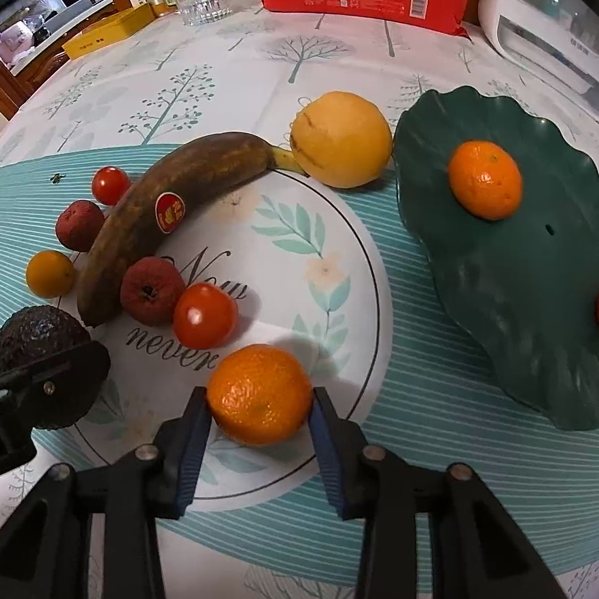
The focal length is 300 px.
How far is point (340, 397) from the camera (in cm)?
12.8
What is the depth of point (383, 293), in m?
0.14
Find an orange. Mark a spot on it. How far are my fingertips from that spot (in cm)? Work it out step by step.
Where the fingertips would meet: pixel (261, 399), depth ≈ 12.9 cm
Orange: pixel (259, 392), depth ≈ 10.3 cm
Ahead = object depth - fingertip depth = 10.3 - 12.9 = -2.6 cm
Right of the fingertips ≈ -0.1 cm
Down from the fingertips ≈ -1.0 cm
Total distance = sqrt(ahead^2 + right^2 + down^2) = sqrt((-2.6)^2 + (-0.1)^2 + (-1.0)^2) = 2.8 cm
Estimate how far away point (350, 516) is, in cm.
6.4
